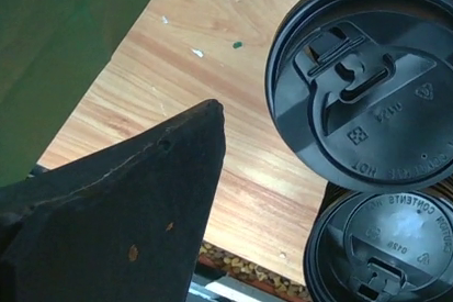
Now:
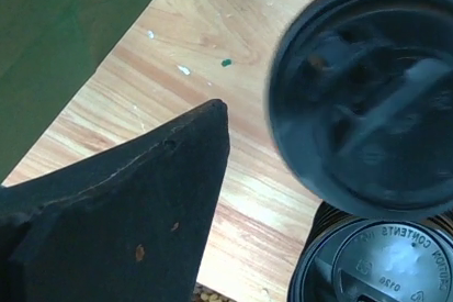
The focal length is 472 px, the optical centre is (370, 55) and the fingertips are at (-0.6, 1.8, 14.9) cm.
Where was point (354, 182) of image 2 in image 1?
[351, 162]
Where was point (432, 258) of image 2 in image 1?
[436, 223]
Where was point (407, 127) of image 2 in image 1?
[394, 113]
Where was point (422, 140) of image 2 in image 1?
[410, 123]
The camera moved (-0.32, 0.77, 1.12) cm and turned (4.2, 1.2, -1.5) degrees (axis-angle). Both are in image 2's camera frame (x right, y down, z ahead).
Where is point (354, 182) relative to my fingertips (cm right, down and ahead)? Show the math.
Same point in image 1: (351, 162)
Lens distortion: too large to triangulate
Estimated depth ≈ 14.2 cm
Right of the camera = (x - centre x) × depth / focal length = (354 - 370) × 14.2 / 472 = -0.5 cm
Down from the camera = (y - centre y) × depth / focal length = (182 - 55) × 14.2 / 472 = 3.8 cm
From the fingertips = (right, down, depth) - fingertips = (-0.5, 3.8, 14.2) - (-0.6, 1.8, 14.9) = (0.1, 2.0, -0.7) cm
Between the fingers? yes
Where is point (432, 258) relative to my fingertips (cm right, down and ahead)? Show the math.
Same point in image 1: (436, 223)
Lens distortion: small
Without the rotation = (436, 223) rotated by (-4.2, -1.2, 1.5) degrees = (423, 264)
Disparity in x = 423 - 432 = -9 px, too small to triangulate
Estimated depth ≈ 22.6 cm
Right of the camera = (x - centre x) × depth / focal length = (432 - 370) × 22.6 / 472 = 3.0 cm
Down from the camera = (y - centre y) × depth / focal length = (258 - 55) × 22.6 / 472 = 9.7 cm
From the fingertips = (right, down, depth) - fingertips = (3.0, 9.7, 22.6) - (-0.6, 1.8, 14.9) = (3.6, 7.9, 7.7) cm
Between the fingers? no
